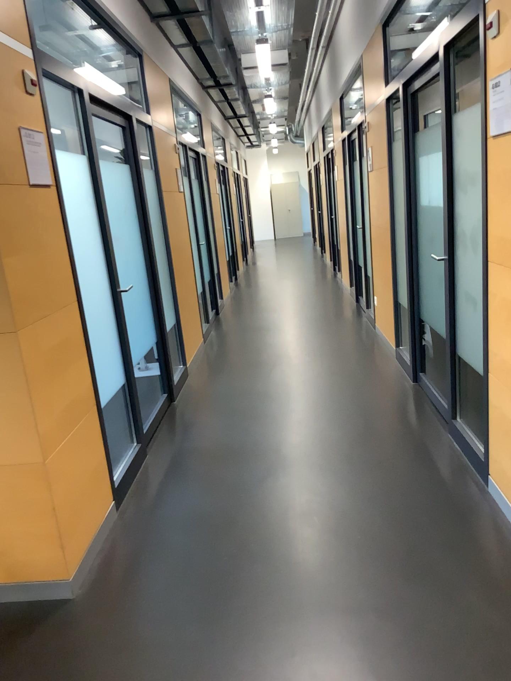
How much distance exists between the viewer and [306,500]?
8.98ft

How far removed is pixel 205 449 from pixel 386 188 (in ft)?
8.35

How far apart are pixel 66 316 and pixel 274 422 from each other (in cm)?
171

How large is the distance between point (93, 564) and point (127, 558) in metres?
0.14

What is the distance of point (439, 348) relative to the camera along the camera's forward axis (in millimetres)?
3887

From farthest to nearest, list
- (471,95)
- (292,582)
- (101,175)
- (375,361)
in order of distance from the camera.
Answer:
(375,361), (101,175), (471,95), (292,582)

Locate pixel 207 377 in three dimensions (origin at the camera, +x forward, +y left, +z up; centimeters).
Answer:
(471, 41, -33)

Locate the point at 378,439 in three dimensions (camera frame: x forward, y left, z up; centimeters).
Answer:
(332, -71, -59)

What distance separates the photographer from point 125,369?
10.9 feet

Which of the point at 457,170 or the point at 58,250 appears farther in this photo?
the point at 457,170

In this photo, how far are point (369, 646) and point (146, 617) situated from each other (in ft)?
2.64

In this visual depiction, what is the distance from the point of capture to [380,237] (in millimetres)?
4781

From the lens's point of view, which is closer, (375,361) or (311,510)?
(311,510)

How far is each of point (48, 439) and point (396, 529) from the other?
1491 mm

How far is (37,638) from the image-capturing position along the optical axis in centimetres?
203

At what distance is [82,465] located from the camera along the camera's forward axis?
2453mm

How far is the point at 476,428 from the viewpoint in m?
2.85

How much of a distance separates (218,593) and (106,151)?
2.49 m

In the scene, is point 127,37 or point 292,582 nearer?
point 292,582

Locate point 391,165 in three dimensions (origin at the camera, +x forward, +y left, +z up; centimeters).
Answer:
(434, -103, 133)

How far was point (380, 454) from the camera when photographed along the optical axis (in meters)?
3.12

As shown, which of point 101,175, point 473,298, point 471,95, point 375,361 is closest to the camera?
point 471,95

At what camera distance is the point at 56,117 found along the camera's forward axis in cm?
247
